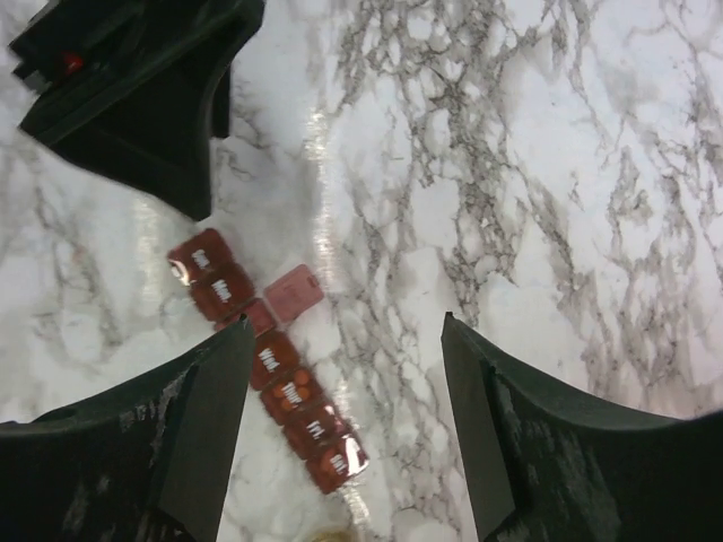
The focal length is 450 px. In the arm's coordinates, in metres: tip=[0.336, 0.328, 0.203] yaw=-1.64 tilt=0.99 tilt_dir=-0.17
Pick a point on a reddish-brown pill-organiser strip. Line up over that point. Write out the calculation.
Reddish-brown pill-organiser strip: at (322, 439)
Going straight down, the gripper lands at: (315, 328)
Gap right in the image ≈ 0.004 m
Gap up in the image ≈ -0.076 m
Image right, in the arm's axes = (cos(yaw), sin(yaw)) = (cos(-1.64), sin(-1.64)) = (-0.069, -0.998)
Image up, in the arm's axes = (-sin(yaw), cos(yaw)) = (0.998, -0.069)
Move = gap right × image right + gap up × image up = 0.004 × (-0.069, -0.998) + (-0.076) × (0.998, -0.069) = (-0.076, 0.001) m
Target = tip + move = (0.336, 0.328) + (-0.076, 0.001) = (0.260, 0.329) m
Length of the move = √((-0.076)² + 0.001²) = 0.076 m
Lined up to begin with (within 0.02 m)? 0.076 ≥ 0.02, so no
